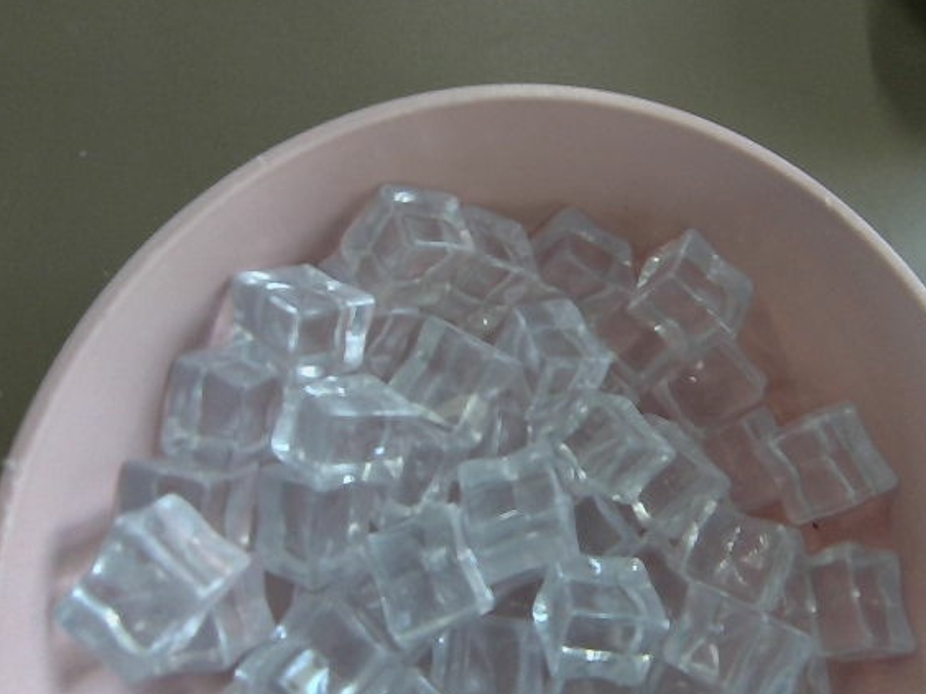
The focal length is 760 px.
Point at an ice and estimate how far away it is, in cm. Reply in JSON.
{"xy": [601, 624], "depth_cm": 17.3}
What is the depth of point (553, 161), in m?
0.185
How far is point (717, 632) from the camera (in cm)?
18.1
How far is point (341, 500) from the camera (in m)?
0.175
